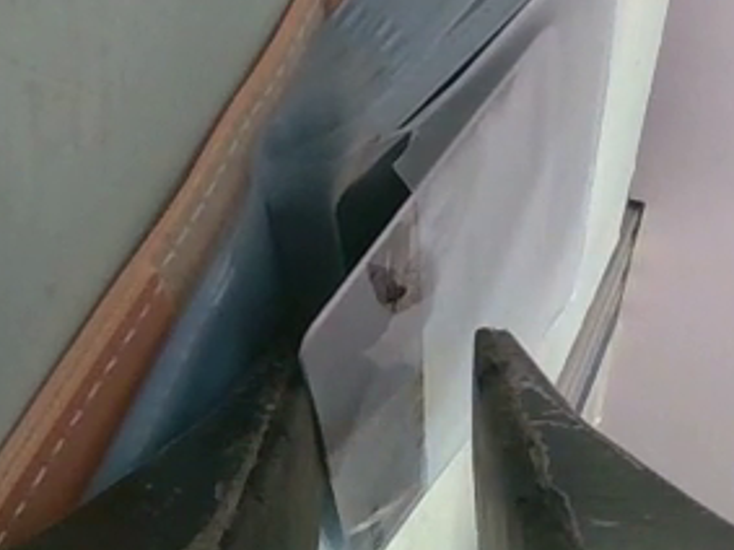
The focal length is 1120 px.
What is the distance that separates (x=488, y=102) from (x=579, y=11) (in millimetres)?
22

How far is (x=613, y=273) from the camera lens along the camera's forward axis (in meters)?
0.637

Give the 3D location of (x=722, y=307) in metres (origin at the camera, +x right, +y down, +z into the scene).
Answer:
(0.227, 0.020, 0.705)

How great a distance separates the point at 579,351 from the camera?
55.1 cm

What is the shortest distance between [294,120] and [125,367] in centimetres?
3.5

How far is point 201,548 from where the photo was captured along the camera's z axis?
78 millimetres

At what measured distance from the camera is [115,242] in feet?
0.347

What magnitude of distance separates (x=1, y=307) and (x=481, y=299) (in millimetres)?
81

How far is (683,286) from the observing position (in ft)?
2.322

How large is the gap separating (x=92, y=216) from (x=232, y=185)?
0.93 inches

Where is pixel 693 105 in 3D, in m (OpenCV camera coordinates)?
(0.194, -0.101, 0.648)

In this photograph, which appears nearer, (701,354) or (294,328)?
(294,328)

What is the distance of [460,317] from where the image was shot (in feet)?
0.507

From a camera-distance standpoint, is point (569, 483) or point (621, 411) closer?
point (569, 483)

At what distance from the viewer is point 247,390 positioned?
118 millimetres

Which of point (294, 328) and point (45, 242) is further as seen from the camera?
point (294, 328)

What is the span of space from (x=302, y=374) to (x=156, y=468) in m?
0.032

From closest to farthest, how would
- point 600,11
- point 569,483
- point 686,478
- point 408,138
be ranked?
point 569,483 < point 408,138 < point 600,11 < point 686,478

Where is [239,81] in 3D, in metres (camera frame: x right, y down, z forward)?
(-0.014, -0.021, 0.121)

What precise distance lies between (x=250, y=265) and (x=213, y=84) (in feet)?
0.076

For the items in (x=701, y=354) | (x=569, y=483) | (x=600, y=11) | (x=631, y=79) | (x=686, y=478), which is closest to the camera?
(x=569, y=483)

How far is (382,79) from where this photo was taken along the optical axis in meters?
0.131

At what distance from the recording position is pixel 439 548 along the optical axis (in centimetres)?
32.1
